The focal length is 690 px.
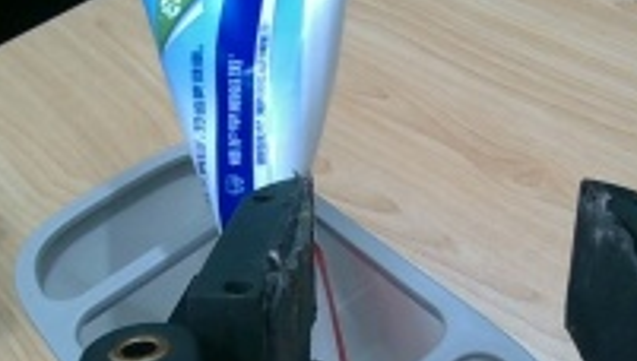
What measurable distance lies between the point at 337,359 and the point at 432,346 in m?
0.024

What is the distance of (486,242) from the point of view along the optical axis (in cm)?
31.5

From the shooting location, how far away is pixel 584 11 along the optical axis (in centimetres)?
43.5

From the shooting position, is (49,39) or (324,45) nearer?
(324,45)

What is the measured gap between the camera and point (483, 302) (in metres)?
0.291

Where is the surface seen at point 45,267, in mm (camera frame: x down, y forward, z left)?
(24, 198, 75)

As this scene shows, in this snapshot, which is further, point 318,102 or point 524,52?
point 524,52

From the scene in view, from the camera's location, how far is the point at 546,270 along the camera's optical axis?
296mm

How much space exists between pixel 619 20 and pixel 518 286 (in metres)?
0.220

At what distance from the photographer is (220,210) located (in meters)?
0.158

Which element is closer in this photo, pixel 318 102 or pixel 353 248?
pixel 318 102

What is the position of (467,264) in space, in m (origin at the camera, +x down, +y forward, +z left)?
(0.038, 0.308, -0.068)

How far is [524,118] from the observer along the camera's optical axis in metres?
0.371

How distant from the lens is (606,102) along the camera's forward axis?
0.369 m

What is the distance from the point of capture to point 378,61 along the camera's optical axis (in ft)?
1.421

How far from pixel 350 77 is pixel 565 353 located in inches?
8.74

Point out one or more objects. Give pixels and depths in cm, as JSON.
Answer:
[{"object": "toothpaste tube", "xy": [248, 71], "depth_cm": 15.2}]

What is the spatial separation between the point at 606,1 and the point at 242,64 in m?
0.363
